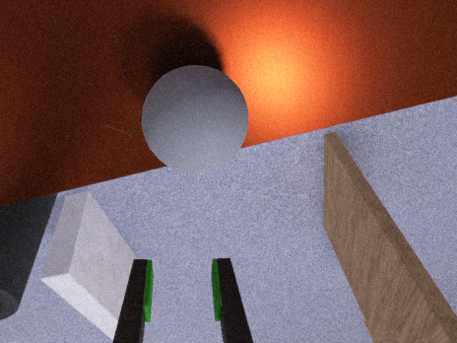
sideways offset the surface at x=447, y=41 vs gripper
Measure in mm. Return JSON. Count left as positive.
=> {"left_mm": -149}
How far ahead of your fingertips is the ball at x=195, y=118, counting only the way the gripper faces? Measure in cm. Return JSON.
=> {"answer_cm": 6.6}
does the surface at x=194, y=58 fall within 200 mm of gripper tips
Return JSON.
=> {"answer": true}
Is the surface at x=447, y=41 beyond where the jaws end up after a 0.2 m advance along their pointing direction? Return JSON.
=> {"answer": false}
